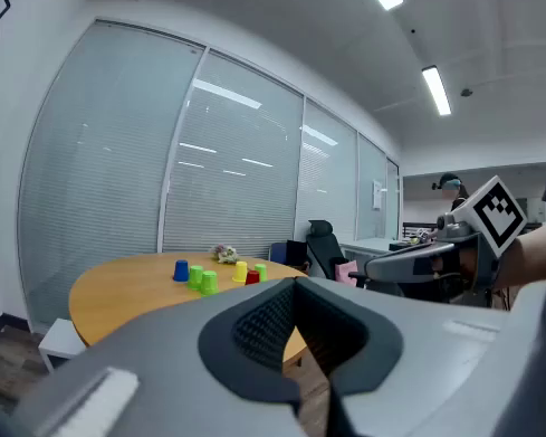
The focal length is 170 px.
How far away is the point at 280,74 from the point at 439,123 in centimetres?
415.7

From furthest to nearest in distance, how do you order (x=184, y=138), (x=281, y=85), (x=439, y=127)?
(x=439, y=127) → (x=281, y=85) → (x=184, y=138)

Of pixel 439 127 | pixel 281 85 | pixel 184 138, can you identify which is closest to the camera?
pixel 184 138

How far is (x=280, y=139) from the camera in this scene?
1472mm

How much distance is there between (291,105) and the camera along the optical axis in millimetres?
1516

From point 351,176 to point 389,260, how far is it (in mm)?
2258

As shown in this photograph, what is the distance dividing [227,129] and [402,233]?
4183mm

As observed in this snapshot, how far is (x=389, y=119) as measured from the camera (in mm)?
2898

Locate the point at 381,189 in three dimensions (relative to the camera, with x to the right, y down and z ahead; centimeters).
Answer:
(195.5, -49.7, 262.8)

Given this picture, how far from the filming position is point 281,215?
1531mm

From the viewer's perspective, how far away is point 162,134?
979mm

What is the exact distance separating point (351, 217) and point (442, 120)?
12.505ft

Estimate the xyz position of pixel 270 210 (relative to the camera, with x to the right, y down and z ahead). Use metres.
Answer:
(-0.021, -0.068, 1.469)

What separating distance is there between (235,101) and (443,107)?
323.9 centimetres

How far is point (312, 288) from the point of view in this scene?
0.320ft

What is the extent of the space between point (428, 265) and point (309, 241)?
1335 millimetres

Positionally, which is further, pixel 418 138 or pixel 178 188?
pixel 418 138

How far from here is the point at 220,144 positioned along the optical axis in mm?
1203

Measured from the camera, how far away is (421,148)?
114.58 inches

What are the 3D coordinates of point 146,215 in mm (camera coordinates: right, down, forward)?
(-815, -3, 984)

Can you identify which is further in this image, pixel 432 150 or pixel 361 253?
pixel 432 150

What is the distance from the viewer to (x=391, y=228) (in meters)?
3.027

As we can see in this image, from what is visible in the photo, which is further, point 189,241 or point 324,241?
point 324,241
